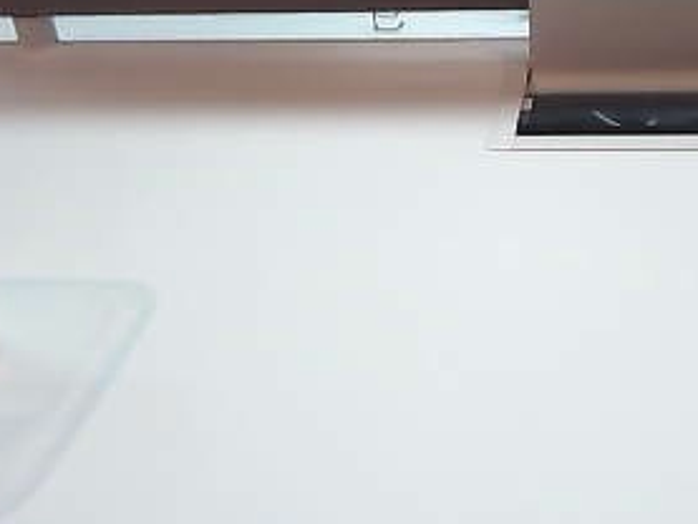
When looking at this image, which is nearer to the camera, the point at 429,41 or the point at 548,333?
the point at 548,333

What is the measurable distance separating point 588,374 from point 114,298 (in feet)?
0.644

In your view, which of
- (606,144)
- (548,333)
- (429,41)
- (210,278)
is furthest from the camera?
(429,41)

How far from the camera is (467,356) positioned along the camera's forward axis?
0.410 m

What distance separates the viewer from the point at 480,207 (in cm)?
50.8

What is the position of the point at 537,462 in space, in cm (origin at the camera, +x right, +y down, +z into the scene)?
(5.9, 6.3, 35.5)

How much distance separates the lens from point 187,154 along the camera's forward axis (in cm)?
59.1

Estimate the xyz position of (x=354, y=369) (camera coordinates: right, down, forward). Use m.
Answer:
(0.002, 0.038, 0.411)

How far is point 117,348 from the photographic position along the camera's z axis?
1.452 ft

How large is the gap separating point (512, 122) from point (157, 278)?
20.4 centimetres

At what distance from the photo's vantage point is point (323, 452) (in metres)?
0.374

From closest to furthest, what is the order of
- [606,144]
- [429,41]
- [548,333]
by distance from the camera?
[548,333]
[606,144]
[429,41]

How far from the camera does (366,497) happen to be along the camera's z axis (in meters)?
0.352

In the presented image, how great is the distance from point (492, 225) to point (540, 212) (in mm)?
23

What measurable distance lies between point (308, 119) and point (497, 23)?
144 mm

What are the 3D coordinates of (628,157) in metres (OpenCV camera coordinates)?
(0.133, -0.050, 0.534)

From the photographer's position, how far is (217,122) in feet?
2.045

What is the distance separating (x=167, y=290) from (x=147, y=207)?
0.081 m

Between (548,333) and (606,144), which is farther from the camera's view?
(606,144)

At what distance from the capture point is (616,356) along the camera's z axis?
39.8 centimetres

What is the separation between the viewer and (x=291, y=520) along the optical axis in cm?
34.9

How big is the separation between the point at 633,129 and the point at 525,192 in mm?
82

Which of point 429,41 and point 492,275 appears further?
point 429,41
